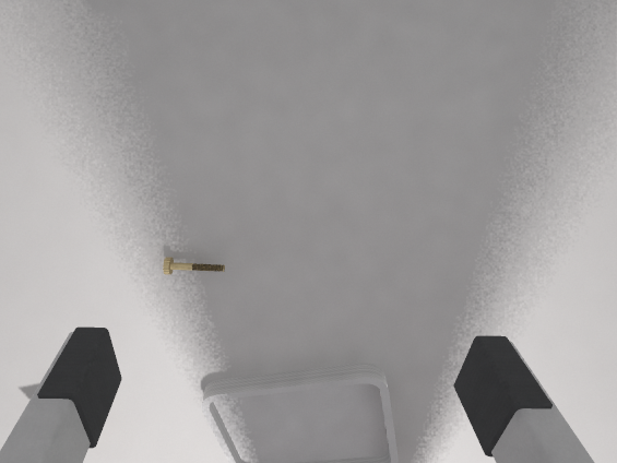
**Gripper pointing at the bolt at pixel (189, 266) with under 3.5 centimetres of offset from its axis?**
no

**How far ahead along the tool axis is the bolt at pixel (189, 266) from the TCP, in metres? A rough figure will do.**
0.09 metres

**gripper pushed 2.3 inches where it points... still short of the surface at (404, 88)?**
yes

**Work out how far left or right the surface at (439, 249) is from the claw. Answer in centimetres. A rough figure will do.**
right 8 centimetres

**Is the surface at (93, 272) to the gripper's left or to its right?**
left

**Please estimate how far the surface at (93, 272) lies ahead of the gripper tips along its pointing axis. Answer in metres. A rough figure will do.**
0.10 metres

